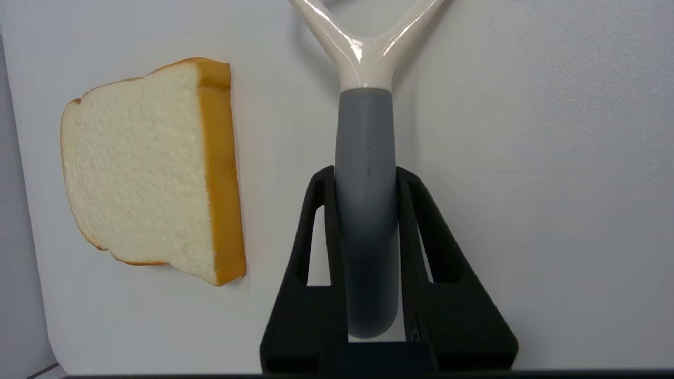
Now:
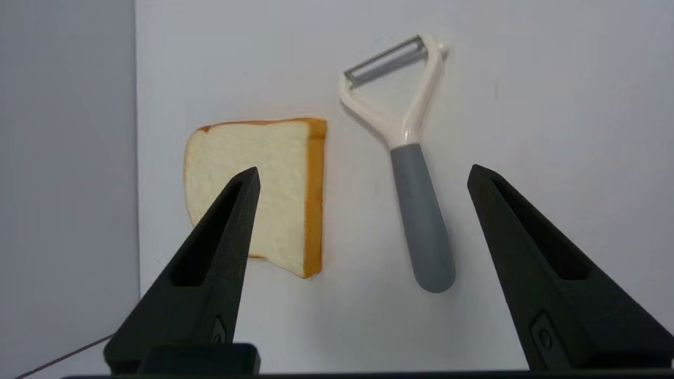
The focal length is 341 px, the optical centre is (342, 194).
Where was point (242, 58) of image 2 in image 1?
out of view
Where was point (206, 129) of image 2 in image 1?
[79, 100]
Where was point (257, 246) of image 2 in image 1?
[155, 247]
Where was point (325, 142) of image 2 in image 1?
[231, 94]
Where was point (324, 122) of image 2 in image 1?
[225, 67]
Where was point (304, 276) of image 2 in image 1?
[218, 282]
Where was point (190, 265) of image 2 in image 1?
on the gripper
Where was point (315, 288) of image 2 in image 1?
[237, 296]
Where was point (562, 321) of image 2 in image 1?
on the gripper
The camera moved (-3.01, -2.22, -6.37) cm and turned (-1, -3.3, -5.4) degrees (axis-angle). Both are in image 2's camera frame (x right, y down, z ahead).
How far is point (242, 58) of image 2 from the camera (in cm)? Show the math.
In image 1: out of view, so can't triangulate
Depth ≈ 26.8 cm
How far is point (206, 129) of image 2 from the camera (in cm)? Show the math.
In image 1: (79, 100)
Lens distortion: small
Corrected for the turn = (79, 100) rotated by (1, 3.3, 5.4) degrees = (117, 75)
Shift in x = 117 − 206 = -89 px
Pixels from centre = 117 − 342 = -225 px
Depth = (focal length × move right − pixels from centre × move ahead) ÷ shift = (341 × (-3.01) − (-225) × (-6.37)) ÷ (-89) = (-1026.41 − 1433.25) ÷ (-89) = -2459.66 ÷ (-89) = 27.6 cm
